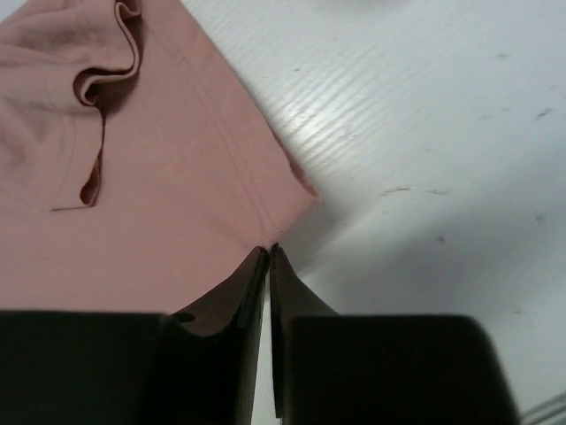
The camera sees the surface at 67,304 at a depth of 24.4 centimetres.
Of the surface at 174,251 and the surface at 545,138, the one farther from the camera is the surface at 174,251.
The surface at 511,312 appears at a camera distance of 18.7 centimetres.
